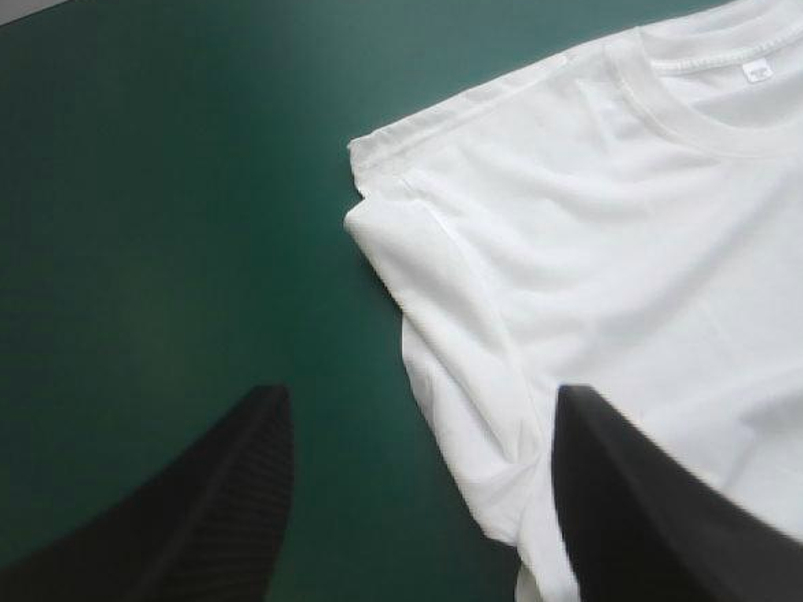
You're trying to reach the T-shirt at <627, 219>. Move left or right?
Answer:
right
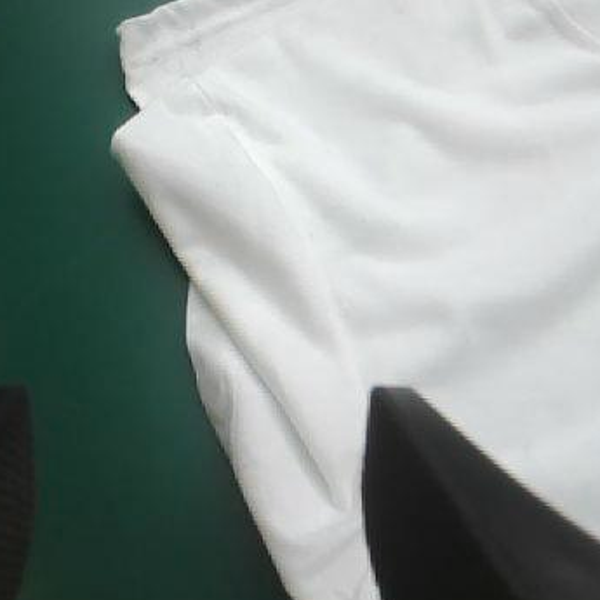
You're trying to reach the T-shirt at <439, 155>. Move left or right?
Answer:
right
